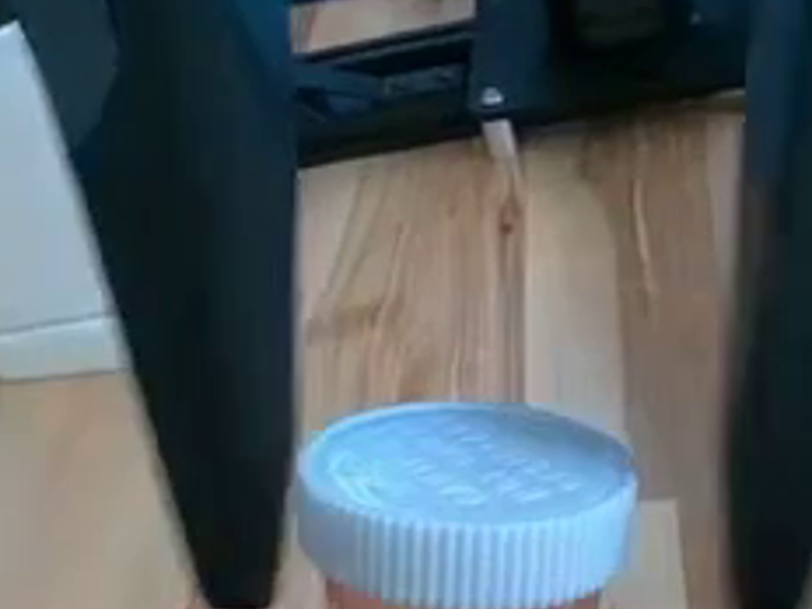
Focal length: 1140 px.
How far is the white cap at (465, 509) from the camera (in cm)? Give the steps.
True span: about 2.6 cm
Edges: (295, 509), (631, 509)
Apparent span = 631 - 295 = 336 px
Distance from the camera = focal length * true span / apparent span = 1140 * 2.6 / 336 = 8.8 cm
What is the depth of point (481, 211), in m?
0.458
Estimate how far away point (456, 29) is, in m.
0.538
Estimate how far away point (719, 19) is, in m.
0.460
